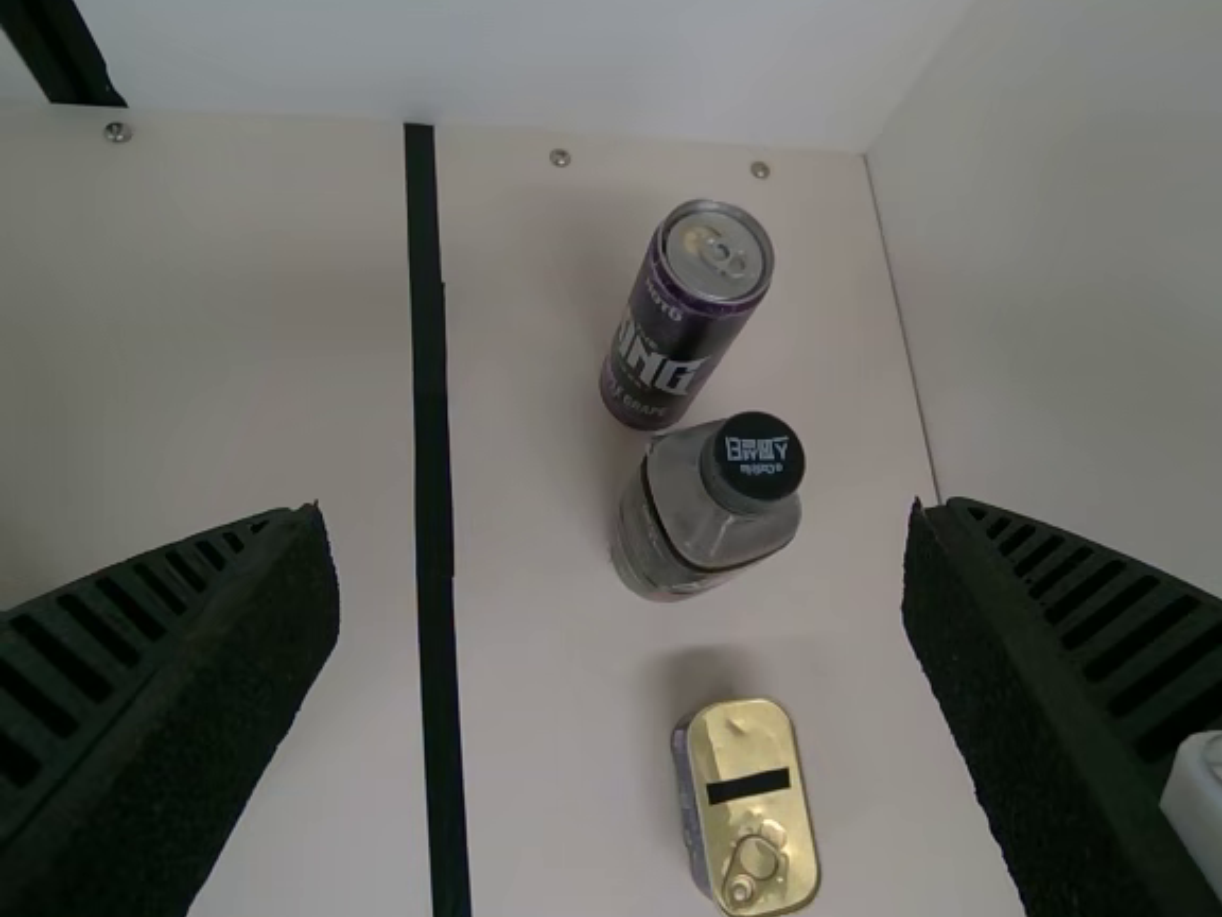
Query: Am I right that the black cap at x=756, y=451 is wider than 2 centimeters? (yes/no)
Result: yes
Query: how far away is the bottle at x=709, y=506 from the camera in this shot
No need to be exact. Answer in a sentence.
Result: From the viewpoint of this photo, the bottle at x=709, y=506 is 34 centimeters away.
Query: Planning a pinch grasp on the purple can at x=705, y=272: how wide is it? No need to be exact. Answer in a sentence.
Result: A grasp on the purple can at x=705, y=272 requires a jaw opening of about 5 centimeters.
